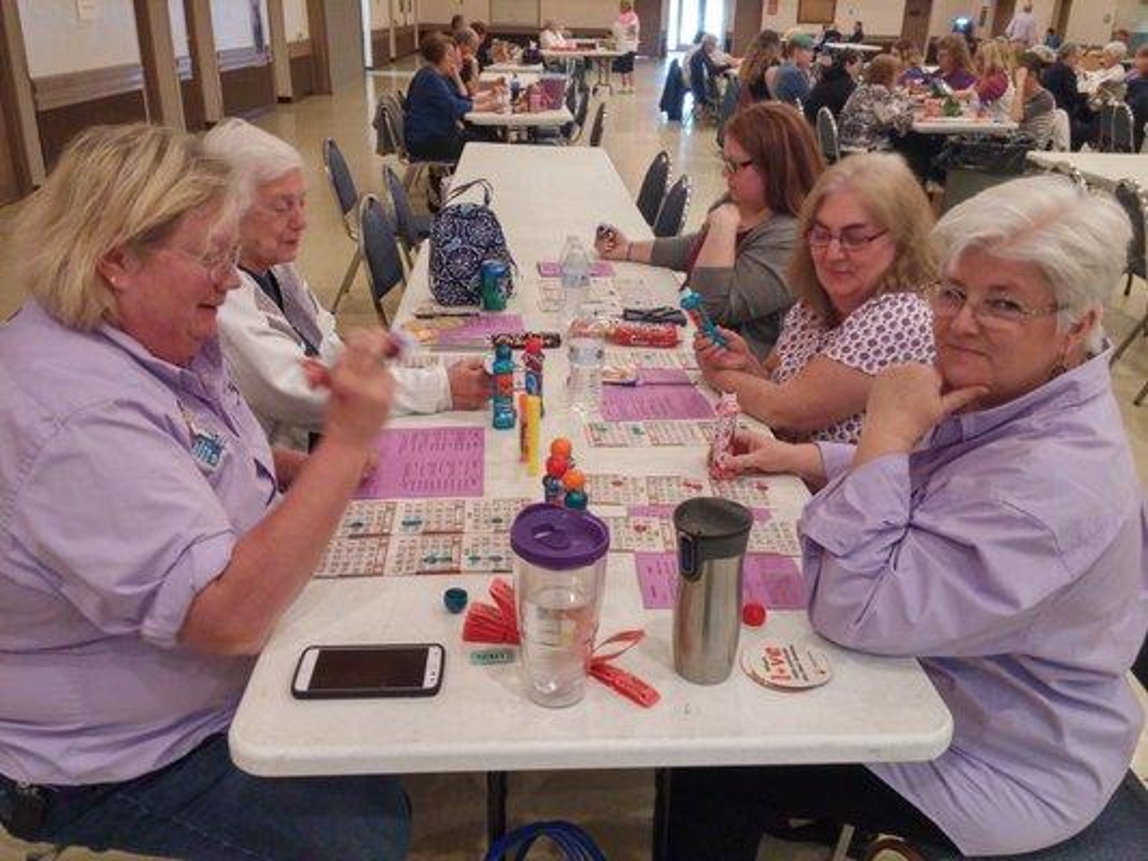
Q: Please identify which of the black phone case and the plastic water bottle at [586, 364] is nearest the camera. Return JSON.
A: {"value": "black phone case"}
Q: Out of the spot at pixel [854, 392] and the purple tumbler lid, which one is the farther away? Return JSON.
A: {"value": "spot at pixel [854, 392]"}
Q: Give me the difference in range between the spot at pixel [681, 425] and the pink paper slip at [754, 584], the first being farther. (in m) Return JSON.
A: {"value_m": 0.45}
Q: Is the separation between the smartphone and the camera under 0.8m? Return JSON.
A: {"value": false}
Q: Report the depth value at the eyeglasses at [985, 306]. (in m) Return JSON.
A: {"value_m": 1.52}
Q: what is distance of the spot at pixel [388, 580] to the camera
(in m) Return JSON.
A: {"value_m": 1.63}
Q: Give the depth of the spot at pixel [950, 427] relative to the camera. (in m) Return JSON.
A: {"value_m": 1.56}
